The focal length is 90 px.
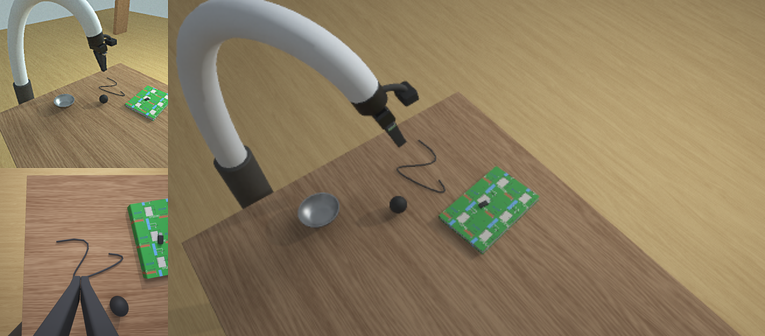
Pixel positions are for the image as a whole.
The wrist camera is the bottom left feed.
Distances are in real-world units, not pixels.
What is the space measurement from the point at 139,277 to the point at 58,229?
0.805 ft

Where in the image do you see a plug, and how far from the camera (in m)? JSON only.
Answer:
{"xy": [160, 238], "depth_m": 0.211}

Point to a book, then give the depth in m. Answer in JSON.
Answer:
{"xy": [147, 234], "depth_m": 0.217}

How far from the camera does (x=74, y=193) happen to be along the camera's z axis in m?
0.237

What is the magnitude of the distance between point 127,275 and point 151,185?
0.266 meters

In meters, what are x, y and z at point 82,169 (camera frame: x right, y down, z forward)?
(-0.021, -1.048, 1.092)

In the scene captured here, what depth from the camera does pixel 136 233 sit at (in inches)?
8.56

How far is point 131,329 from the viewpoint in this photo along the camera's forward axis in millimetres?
208

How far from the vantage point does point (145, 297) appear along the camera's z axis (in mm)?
216

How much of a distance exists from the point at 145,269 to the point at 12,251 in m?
1.236

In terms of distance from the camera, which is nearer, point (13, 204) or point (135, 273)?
point (135, 273)

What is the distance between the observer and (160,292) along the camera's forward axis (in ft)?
0.716

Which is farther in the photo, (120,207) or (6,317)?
(6,317)

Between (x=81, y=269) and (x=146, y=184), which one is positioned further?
(x=146, y=184)

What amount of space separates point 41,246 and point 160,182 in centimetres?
38.1

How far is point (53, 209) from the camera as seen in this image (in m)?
0.231

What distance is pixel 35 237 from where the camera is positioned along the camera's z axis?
8.79 inches

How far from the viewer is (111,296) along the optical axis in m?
0.214

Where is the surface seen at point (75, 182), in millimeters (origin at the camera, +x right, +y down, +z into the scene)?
(-24, -195, 240)

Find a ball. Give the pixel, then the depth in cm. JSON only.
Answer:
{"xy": [119, 306], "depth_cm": 17.7}
